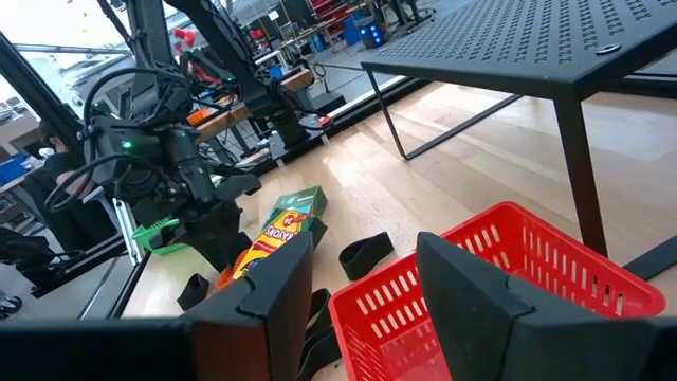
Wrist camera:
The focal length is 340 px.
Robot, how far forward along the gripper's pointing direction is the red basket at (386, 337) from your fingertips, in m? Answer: 0.108
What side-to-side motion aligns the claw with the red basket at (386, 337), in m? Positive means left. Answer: -0.027
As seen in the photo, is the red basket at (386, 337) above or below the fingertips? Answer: below
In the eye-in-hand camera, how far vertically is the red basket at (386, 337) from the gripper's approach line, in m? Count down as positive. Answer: +0.141
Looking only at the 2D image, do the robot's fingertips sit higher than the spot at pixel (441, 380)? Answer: yes
